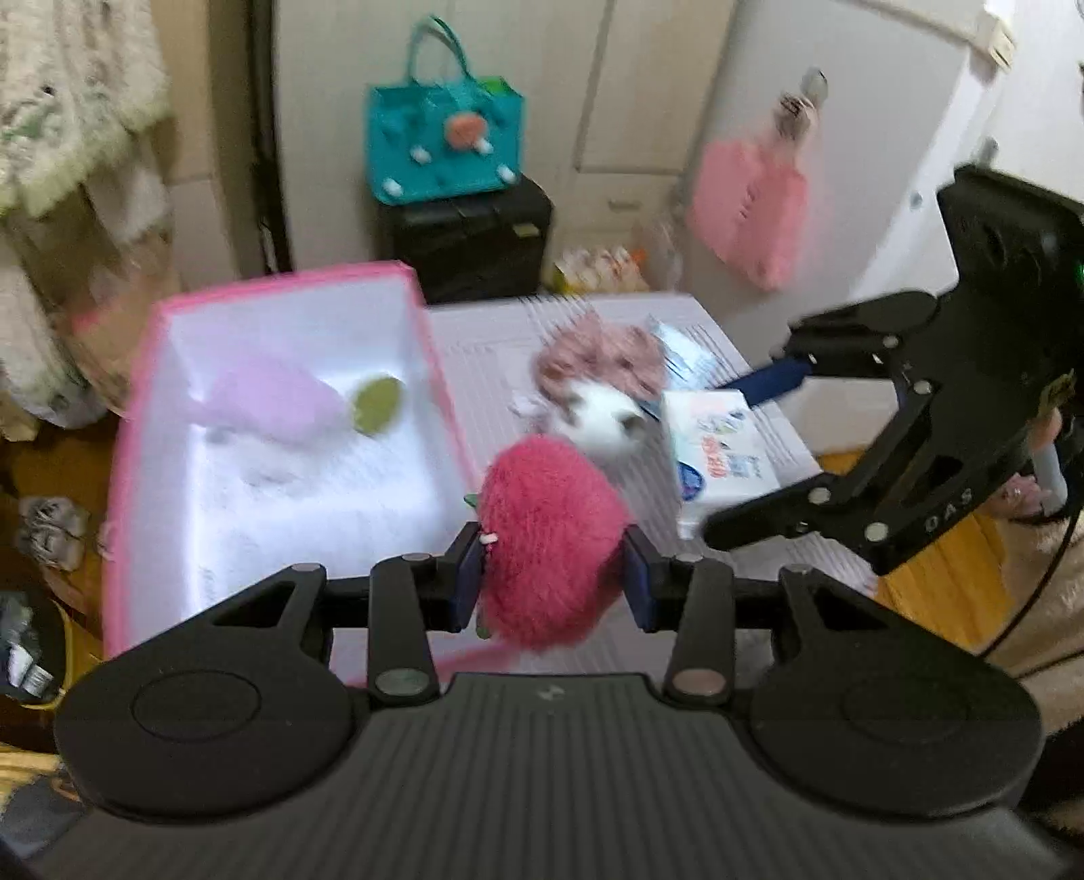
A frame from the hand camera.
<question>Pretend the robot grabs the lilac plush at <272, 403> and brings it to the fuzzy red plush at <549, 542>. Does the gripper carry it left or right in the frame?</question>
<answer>Right</answer>
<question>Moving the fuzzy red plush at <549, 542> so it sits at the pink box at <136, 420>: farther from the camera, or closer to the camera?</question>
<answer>Farther</answer>
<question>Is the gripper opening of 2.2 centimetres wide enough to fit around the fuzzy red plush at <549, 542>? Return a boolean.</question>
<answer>False</answer>
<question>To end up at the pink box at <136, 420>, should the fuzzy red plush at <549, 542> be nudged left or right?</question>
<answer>Left</answer>
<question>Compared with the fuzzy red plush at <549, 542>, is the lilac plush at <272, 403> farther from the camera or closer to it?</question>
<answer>Farther</answer>
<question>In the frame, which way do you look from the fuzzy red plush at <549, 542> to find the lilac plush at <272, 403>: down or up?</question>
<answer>Up</answer>
